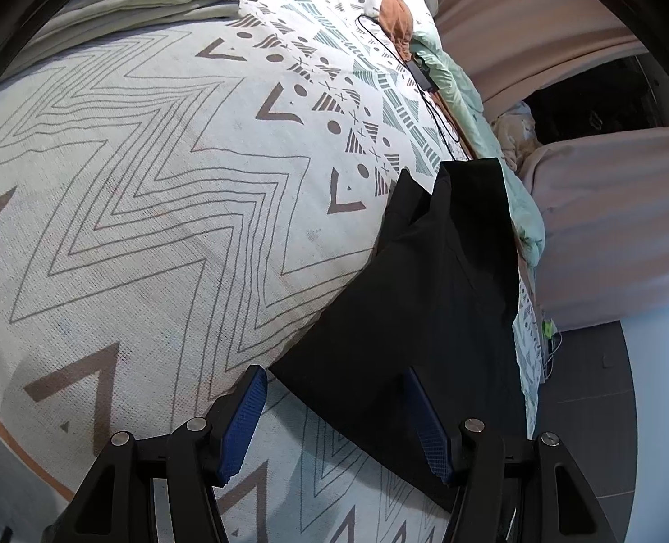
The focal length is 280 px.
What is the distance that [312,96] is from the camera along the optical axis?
0.217m

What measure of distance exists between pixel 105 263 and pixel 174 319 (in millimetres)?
39

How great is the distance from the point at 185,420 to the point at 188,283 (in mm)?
59

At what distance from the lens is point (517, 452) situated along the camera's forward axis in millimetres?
56

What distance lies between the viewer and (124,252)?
91mm

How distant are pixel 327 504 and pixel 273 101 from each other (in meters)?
0.279

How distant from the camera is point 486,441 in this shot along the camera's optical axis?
0.197 ft

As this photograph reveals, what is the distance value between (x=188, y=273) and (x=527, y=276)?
1.311 meters

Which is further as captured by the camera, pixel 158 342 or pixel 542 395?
pixel 542 395

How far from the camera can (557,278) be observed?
145.4 cm

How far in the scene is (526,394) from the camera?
645 millimetres

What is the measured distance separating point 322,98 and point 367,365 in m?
0.236

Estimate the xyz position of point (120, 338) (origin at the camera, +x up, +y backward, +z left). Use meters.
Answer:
(-0.024, -0.082, 0.084)

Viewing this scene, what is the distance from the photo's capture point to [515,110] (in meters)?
1.100

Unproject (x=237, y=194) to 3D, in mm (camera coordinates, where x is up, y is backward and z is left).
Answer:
(43, -141, 52)

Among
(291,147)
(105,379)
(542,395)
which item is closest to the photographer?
(105,379)

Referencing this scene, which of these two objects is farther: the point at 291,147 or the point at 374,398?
the point at 291,147

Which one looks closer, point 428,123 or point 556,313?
point 428,123

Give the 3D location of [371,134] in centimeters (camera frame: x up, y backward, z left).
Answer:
(16.1, -29.3, -4.3)

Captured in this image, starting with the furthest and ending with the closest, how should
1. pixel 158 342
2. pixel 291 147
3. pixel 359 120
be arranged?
1. pixel 359 120
2. pixel 291 147
3. pixel 158 342

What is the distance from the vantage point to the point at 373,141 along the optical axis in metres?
0.291

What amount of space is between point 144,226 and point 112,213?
1.8cm

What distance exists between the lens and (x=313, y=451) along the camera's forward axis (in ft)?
0.422
